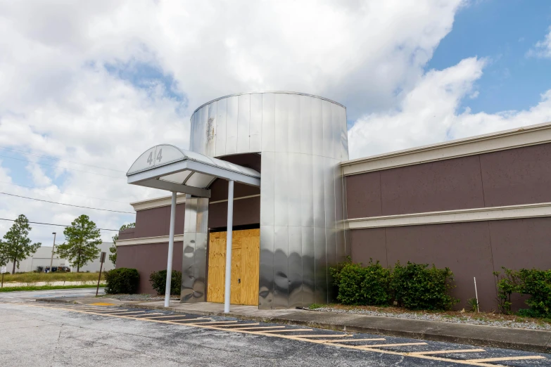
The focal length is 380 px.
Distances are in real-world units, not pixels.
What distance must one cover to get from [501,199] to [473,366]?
7.25 meters

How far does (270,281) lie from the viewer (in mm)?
12719

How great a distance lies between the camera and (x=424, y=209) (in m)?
13.1

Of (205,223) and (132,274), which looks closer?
(205,223)

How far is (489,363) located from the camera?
237 inches

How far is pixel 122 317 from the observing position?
1177 centimetres

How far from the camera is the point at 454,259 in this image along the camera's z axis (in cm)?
1216

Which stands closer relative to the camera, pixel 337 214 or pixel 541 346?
pixel 541 346

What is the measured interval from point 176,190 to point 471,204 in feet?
34.9

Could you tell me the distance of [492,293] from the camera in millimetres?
11312

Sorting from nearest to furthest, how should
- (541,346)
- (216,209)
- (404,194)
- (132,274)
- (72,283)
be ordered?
(541,346) < (404,194) < (216,209) < (132,274) < (72,283)

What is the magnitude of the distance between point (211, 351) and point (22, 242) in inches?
2800

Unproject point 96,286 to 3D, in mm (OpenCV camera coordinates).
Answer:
(-16626, 9552, 35281)

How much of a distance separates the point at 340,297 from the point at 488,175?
6.18 meters

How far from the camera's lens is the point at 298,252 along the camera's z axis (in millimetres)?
13039

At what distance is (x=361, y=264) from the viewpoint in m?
13.9

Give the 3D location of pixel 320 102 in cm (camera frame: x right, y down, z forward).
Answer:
(174, -312, 1474)

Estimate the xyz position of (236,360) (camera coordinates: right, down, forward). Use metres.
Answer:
(-0.64, 2.92, 6.29)

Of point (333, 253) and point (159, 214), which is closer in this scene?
point (333, 253)

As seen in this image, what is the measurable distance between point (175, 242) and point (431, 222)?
44.2 ft

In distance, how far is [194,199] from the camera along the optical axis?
53.4ft

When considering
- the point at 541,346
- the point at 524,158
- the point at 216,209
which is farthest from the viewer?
the point at 216,209

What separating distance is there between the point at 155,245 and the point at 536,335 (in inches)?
740
